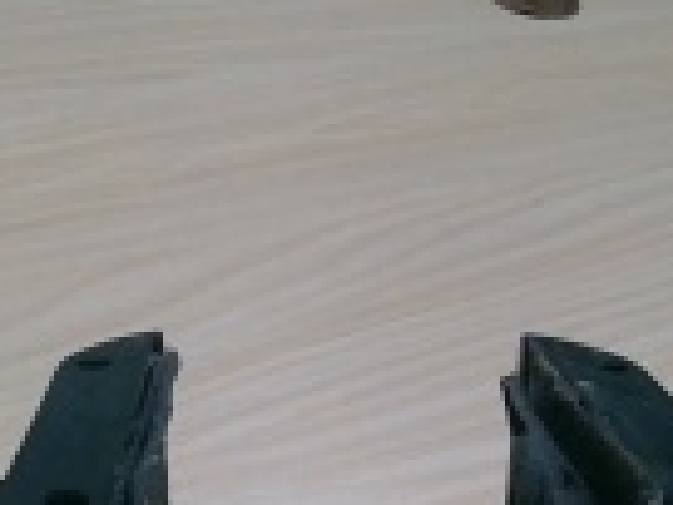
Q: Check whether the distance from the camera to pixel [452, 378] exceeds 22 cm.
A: yes
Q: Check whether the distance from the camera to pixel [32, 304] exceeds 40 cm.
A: no
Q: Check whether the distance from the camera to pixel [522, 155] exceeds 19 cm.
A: yes
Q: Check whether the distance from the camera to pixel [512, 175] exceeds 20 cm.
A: yes
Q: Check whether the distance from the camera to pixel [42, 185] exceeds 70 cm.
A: no
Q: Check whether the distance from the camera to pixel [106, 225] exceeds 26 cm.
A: yes
